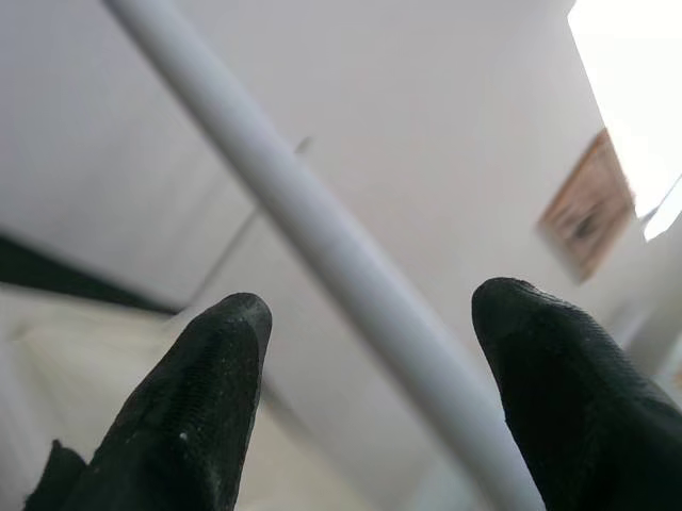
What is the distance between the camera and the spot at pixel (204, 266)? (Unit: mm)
Approx. 779 mm
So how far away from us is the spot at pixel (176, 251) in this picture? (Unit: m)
Approx. 0.760 m
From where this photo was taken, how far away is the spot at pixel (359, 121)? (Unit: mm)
Approx. 809 mm
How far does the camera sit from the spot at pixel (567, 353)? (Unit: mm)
Approx. 67 mm
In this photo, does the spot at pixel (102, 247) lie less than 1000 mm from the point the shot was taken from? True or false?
True
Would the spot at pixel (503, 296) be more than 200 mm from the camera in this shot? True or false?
False
